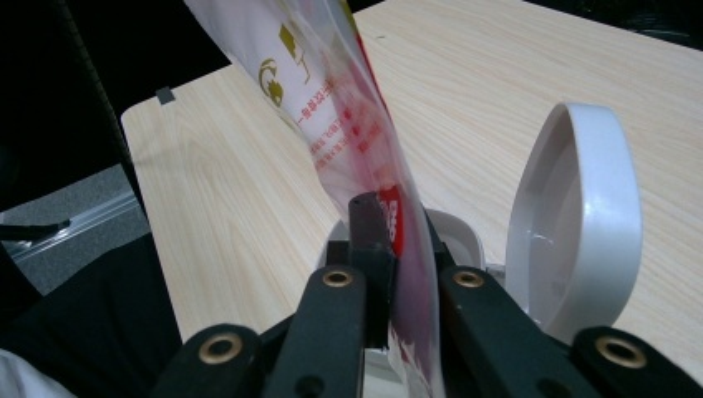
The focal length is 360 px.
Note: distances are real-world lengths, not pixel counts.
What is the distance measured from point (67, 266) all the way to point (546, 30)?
1371 mm

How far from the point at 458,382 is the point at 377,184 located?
0.050m

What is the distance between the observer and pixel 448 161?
34.5cm

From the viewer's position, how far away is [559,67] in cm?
41.9

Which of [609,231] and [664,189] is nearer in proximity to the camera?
[609,231]

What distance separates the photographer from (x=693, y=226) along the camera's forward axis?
264 millimetres

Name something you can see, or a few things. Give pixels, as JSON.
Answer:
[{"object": "bag", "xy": [332, 106]}]

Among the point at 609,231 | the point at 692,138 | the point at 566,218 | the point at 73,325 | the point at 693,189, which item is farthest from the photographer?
the point at 73,325

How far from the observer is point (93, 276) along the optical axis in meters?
0.400

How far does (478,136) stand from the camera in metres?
0.362

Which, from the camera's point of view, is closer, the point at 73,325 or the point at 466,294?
the point at 466,294

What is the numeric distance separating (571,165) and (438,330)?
0.318ft

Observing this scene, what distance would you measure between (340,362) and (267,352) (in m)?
0.018

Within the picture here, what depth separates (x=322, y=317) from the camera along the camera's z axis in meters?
0.060

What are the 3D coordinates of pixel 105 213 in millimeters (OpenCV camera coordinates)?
(-842, 50, 1226)

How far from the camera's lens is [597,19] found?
143.1 cm

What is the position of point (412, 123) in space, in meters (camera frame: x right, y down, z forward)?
(0.066, -0.081, 0.390)

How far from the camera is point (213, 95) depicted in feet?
1.628
